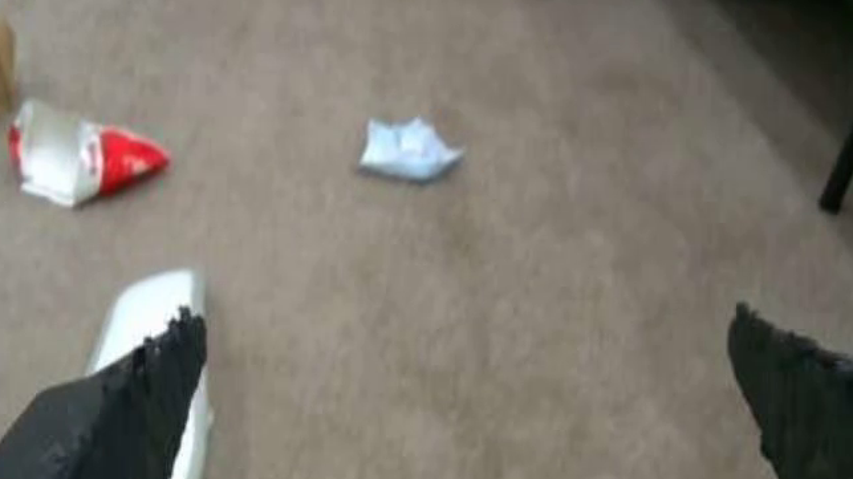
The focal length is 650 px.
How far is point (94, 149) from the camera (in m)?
0.686
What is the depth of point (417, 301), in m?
0.659
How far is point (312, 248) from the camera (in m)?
0.694
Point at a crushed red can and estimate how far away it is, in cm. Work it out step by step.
Pixel: (70, 158)
Edges: (8, 138), (136, 181)
Size in the image = sqrt((136 - 8)^2 + (181 - 138)^2) = 135 px
True size ≈ 14.3 cm
Distance from the camera = focal length * true size / size in the image = 650 * 14.3 / 135 = 68.9 cm
